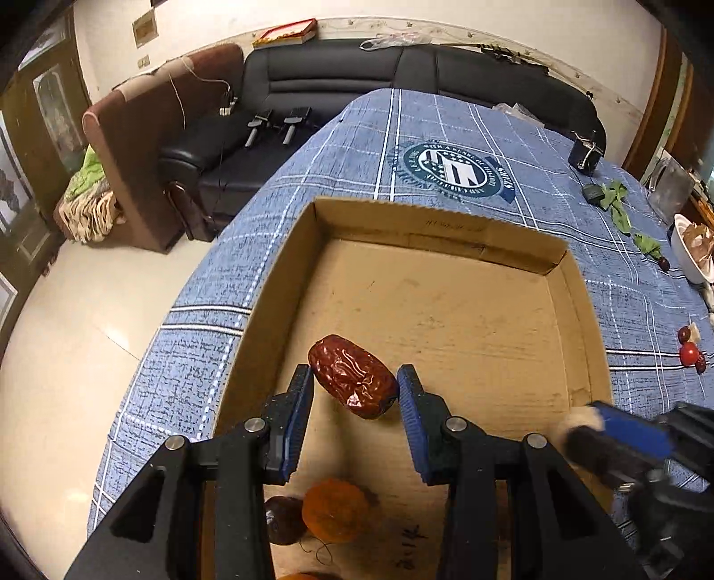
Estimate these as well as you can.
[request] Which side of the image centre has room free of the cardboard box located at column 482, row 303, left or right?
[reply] left
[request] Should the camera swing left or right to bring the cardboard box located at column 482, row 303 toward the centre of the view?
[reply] right
